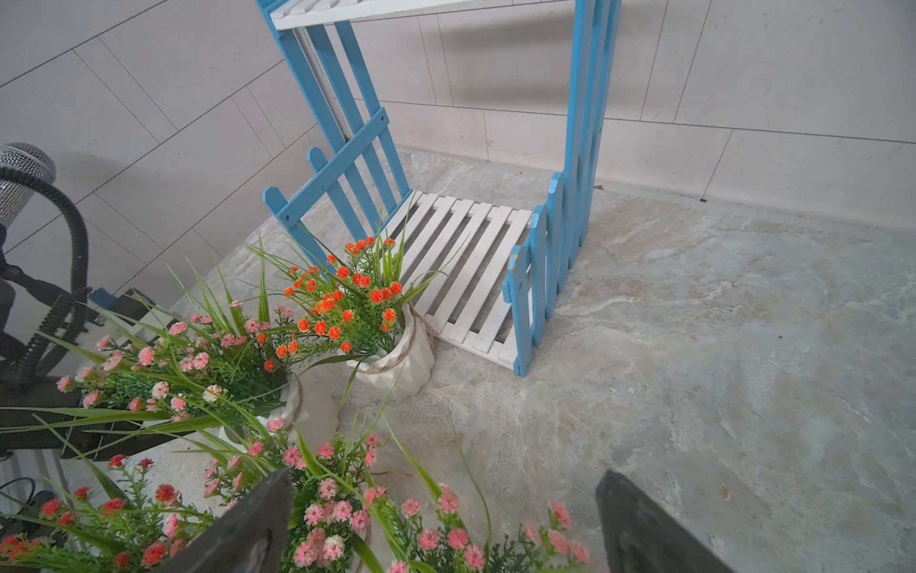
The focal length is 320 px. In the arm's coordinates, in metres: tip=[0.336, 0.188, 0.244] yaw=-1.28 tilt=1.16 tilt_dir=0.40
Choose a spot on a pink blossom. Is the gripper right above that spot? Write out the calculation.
Pink blossom: pixel (456, 535)
Where the gripper would land: (511, 548)
Offset right in the image ≈ -0.016 m
Offset up in the image ≈ -0.005 m, after correcting for the viewing angle (in raw pixels, the point is above the landing spot)
Image right, in the arm's axes = (cos(yaw), sin(yaw)) = (cos(-1.28), sin(-1.28)) = (0.287, -0.958)
Image up, in the arm's axes = (-sin(yaw), cos(yaw)) = (0.958, 0.287)
Move = offset right × image right + offset up × image up = -0.016 × (0.287, -0.958) + (-0.005) × (0.958, 0.287) = (-0.009, 0.014) m
New position = tip + move = (0.336, 0.188) + (-0.009, 0.014) = (0.327, 0.202) m
Length of the move = √((-0.009)² + 0.014²) = 0.017 m
Lined up (within 0.02 m)? 0.017 < 0.02, so yes
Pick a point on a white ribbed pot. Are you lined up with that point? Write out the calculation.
White ribbed pot: pixel (402, 368)
Where the gripper would land: (511, 548)
Offset right in the image ≈ -0.089 m
Offset up in the image ≈ 0.135 m
Image right, in the arm's axes = (cos(yaw), sin(yaw)) = (cos(-1.28), sin(-1.28)) = (0.287, -0.958)
Image up, in the arm's axes = (-sin(yaw), cos(yaw)) = (0.958, 0.287)
Move = offset right × image right + offset up × image up = -0.089 × (0.287, -0.958) + 0.135 × (0.958, 0.287) = (0.104, 0.124) m
New position = tip + move = (0.336, 0.188) + (0.104, 0.124) = (0.440, 0.312) m
Length of the move = √(0.104² + 0.124²) = 0.162 m
Lined up (within 0.02 m)? 0.162 ≥ 0.02, so no
